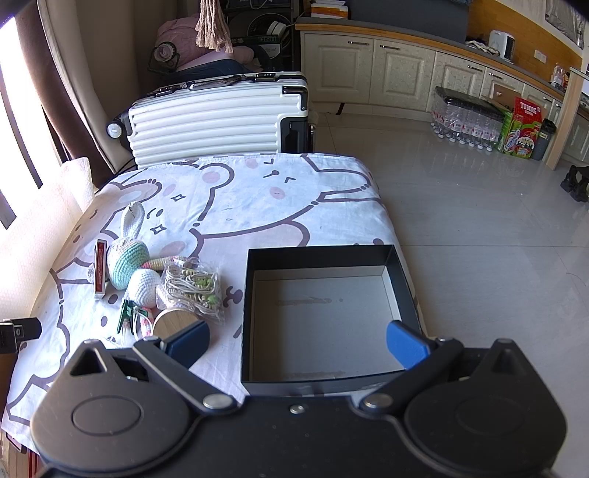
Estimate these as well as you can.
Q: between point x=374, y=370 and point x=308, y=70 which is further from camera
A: point x=308, y=70
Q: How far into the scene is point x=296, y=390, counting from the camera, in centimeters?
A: 26.3
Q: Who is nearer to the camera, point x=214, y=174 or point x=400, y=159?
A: point x=214, y=174
